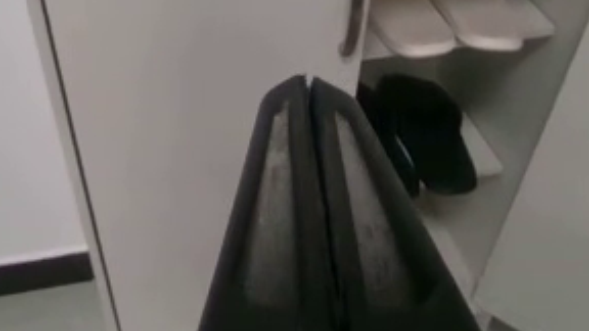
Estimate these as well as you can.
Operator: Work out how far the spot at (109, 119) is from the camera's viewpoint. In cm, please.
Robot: 52.0 centimeters
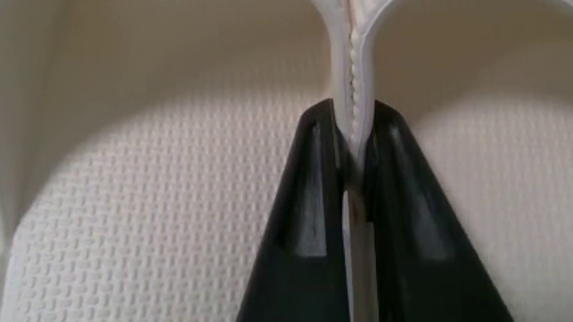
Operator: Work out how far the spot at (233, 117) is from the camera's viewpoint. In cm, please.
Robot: 19.7 centimeters
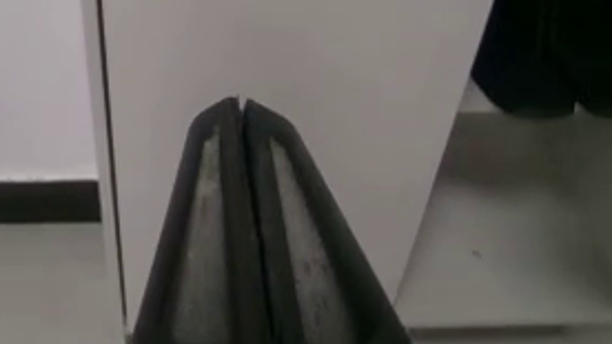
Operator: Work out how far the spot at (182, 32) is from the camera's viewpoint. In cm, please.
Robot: 44.0 centimeters
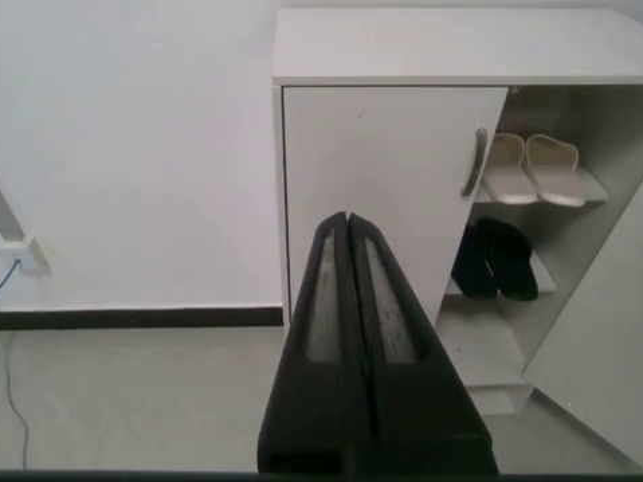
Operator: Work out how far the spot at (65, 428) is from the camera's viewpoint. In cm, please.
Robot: 94.1 centimeters
